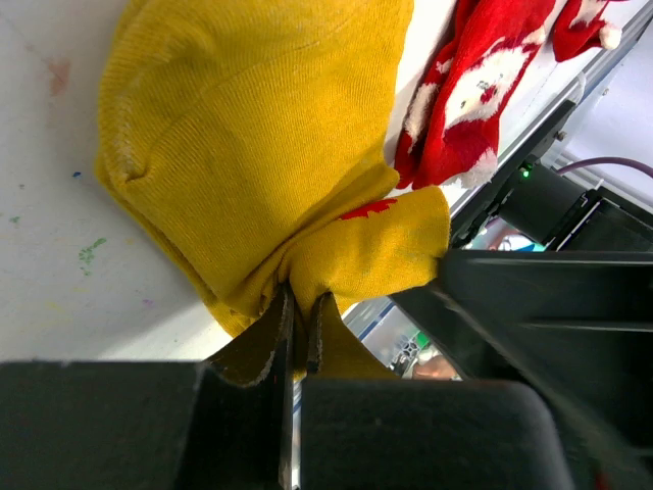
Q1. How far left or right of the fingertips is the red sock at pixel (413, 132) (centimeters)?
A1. right 4.1 cm

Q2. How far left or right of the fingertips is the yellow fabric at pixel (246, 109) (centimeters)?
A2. left 1.2 cm

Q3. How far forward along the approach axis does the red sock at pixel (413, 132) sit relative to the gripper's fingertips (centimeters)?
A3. 5.7 cm

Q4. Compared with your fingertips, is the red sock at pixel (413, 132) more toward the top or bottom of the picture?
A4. top

